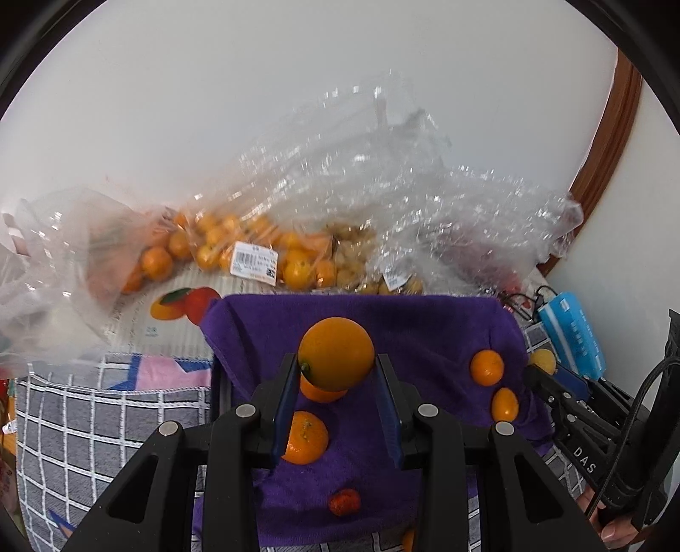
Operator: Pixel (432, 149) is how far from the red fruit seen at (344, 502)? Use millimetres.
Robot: 368 mm
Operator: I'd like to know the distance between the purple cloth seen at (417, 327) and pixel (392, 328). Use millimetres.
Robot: 29 mm
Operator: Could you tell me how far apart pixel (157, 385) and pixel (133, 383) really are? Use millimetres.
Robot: 27 mm
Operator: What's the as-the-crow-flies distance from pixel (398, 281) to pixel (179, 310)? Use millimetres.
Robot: 244 mm
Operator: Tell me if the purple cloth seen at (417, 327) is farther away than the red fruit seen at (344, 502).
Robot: yes
